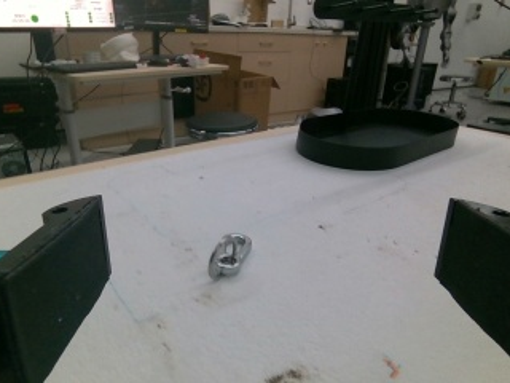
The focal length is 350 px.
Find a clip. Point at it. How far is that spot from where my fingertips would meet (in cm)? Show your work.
Where the fingertips would meet: pixel (267, 214), depth: about 11.4 cm
Clip: pixel (230, 254), depth: about 25.1 cm
Forward = object depth - fingertip depth = 25.1 - 11.4 = 13.7 cm
Right of the fingertips: about -1.5 cm
Down from the fingertips: about 3.8 cm
Total distance = sqrt(forward^2 + right^2 + down^2) = sqrt(13.7^2 + (-1.5)^2 + 3.8^2) = 14.3 cm
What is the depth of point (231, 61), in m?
2.21
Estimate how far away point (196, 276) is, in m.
0.23
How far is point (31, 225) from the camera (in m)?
0.29
